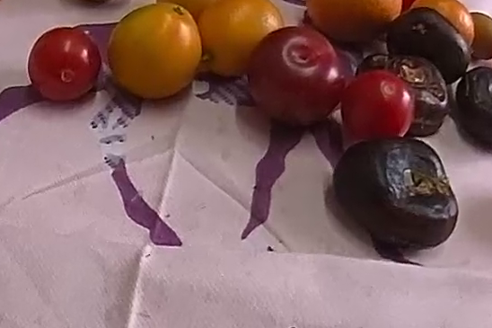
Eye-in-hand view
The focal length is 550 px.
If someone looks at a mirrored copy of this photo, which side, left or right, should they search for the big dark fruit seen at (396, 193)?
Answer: left
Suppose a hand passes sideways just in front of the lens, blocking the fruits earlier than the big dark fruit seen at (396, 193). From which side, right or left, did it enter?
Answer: left
